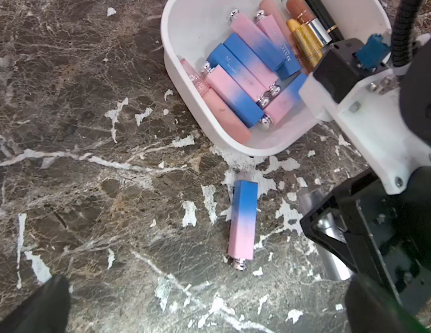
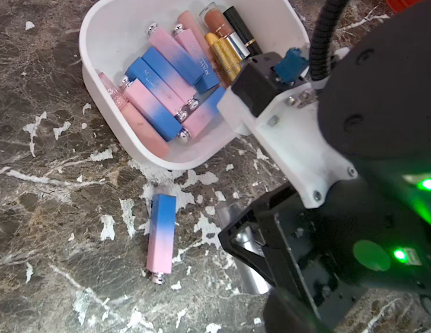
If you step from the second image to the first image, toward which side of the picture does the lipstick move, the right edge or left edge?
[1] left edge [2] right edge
2
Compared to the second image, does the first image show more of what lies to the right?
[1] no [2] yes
1
